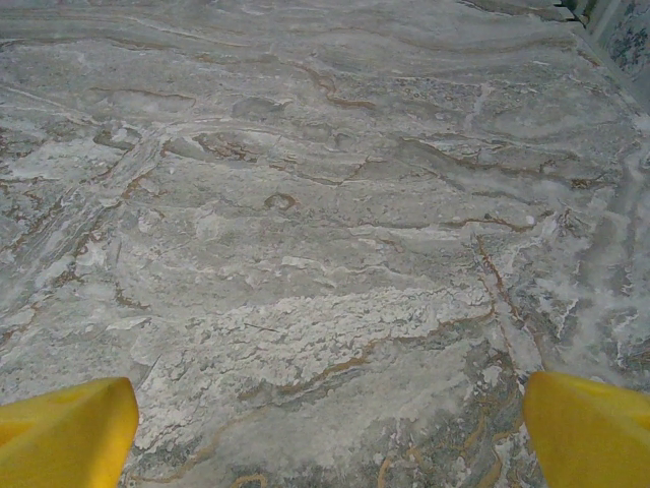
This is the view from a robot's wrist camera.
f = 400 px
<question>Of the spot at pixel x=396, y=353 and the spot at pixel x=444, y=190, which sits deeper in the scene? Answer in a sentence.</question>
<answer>My answer is the spot at pixel x=444, y=190.</answer>
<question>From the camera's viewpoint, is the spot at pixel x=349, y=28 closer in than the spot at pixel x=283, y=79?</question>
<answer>no</answer>
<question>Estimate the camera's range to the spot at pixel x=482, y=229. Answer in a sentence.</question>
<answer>The depth is 19.2 cm.</answer>
